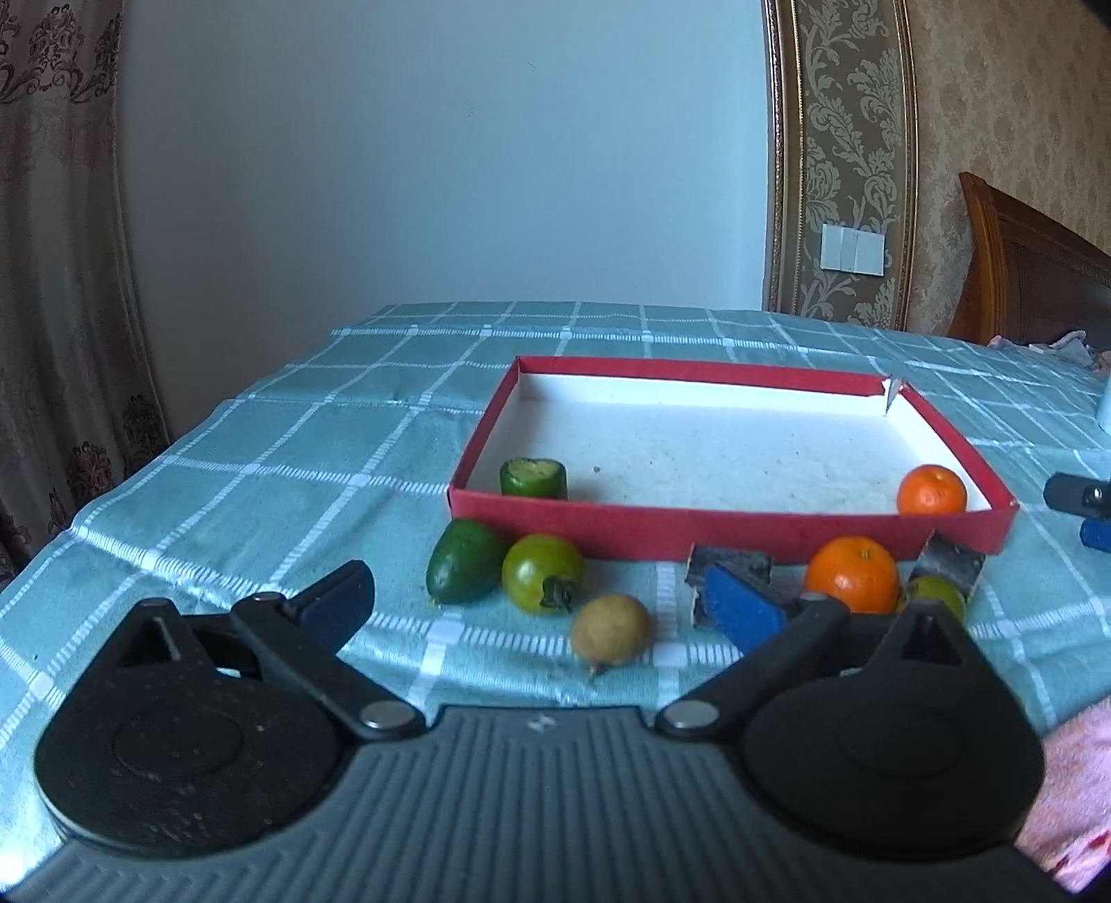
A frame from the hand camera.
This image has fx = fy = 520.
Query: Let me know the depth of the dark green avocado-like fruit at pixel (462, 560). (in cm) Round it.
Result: ~20 centimetres
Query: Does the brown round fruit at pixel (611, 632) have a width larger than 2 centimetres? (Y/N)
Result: Y
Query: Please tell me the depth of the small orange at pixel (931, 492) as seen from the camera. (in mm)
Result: ~220 millimetres
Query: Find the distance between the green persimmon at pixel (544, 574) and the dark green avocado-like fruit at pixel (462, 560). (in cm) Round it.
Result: ~4 centimetres
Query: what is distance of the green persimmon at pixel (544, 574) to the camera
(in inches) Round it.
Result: ~8 inches
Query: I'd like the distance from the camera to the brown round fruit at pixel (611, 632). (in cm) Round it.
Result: ~17 centimetres
